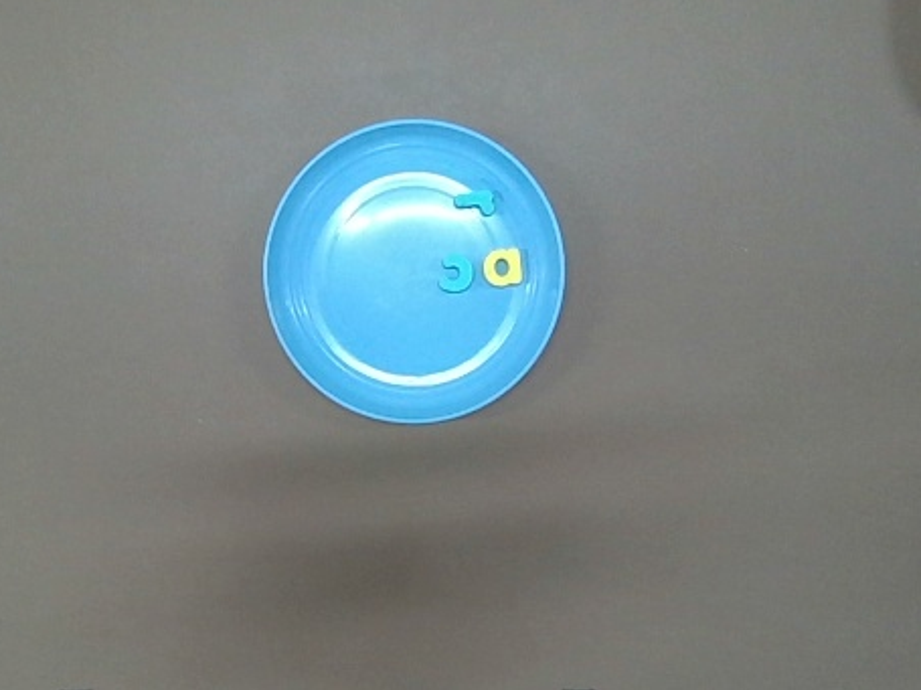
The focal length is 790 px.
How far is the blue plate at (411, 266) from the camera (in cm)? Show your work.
Physical size ≈ 19.8 cm
Edges: (413, 120), (413, 421)
Size in pixels = 421 - 120 = 301 px
Depth = focal length · physical size / size in pixels = 790 · 19.8 / 301 = 52.0 cm
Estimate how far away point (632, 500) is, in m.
0.562
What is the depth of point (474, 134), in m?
0.496
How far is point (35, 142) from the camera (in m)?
0.532
